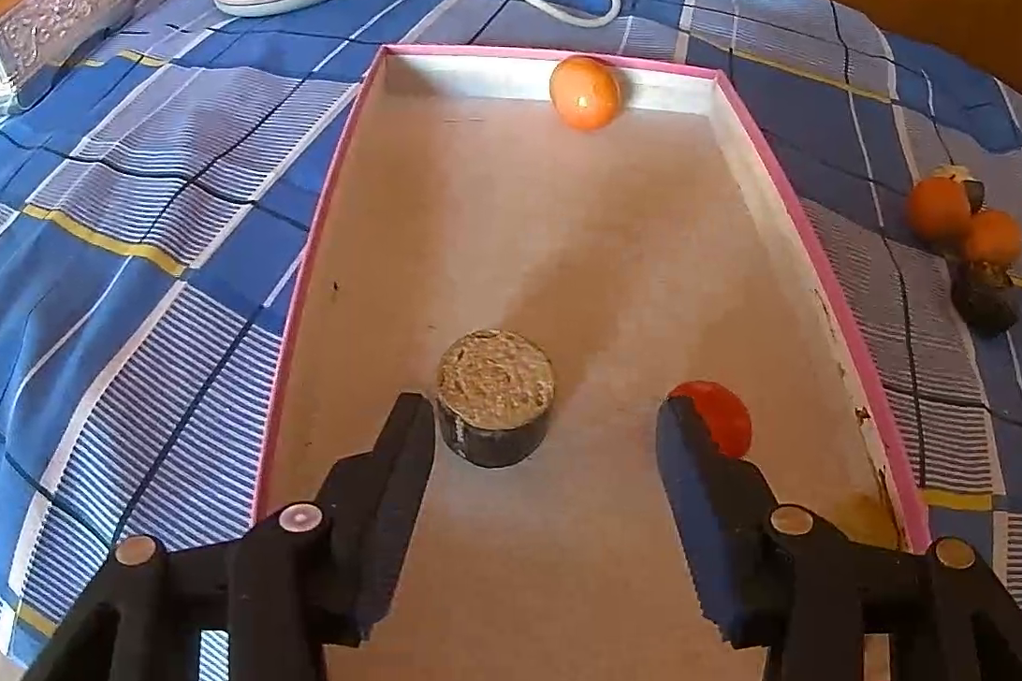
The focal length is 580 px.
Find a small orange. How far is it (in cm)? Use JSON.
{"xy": [581, 87], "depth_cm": 27.8}
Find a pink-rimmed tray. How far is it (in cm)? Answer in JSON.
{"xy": [545, 641], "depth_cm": 13.4}
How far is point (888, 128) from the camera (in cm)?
35.4
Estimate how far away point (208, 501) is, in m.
0.153
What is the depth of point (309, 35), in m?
0.358
